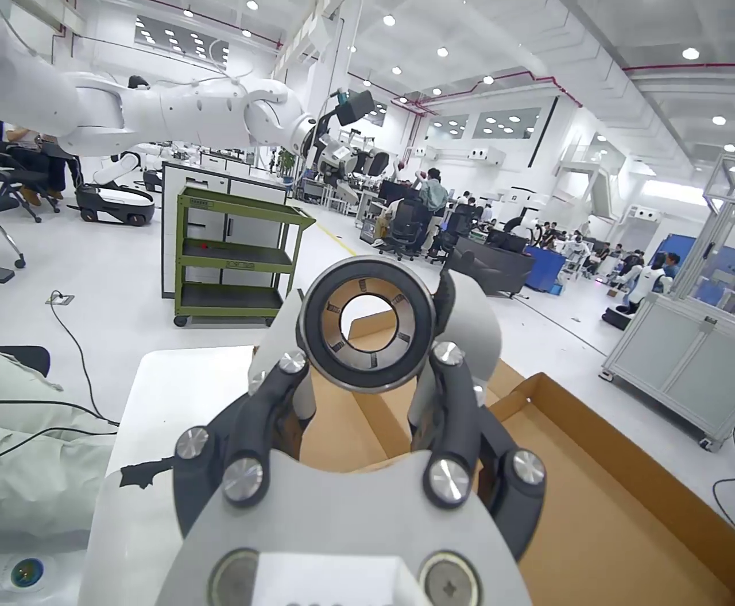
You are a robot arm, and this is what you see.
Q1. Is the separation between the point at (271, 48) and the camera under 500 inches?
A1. Yes

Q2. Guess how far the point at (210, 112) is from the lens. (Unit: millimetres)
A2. ~459 millimetres

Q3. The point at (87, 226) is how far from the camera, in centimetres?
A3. ~239.4 centimetres

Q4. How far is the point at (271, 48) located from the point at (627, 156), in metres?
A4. ~7.754 metres

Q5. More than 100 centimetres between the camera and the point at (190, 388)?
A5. No

